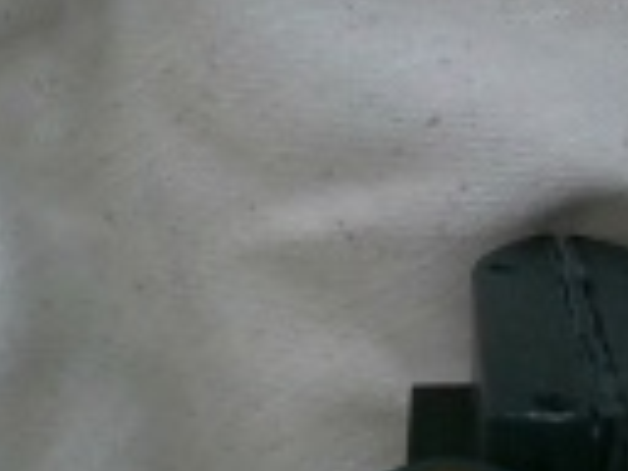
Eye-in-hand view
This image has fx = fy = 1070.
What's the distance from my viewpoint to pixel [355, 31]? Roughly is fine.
approx. 123 millimeters
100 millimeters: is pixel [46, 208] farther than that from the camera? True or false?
true
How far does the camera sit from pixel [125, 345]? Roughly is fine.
approx. 139 millimeters
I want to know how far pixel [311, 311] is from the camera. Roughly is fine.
approx. 131 millimeters
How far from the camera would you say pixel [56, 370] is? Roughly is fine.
approx. 136 millimeters
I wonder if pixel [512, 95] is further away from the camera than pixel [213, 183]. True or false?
false
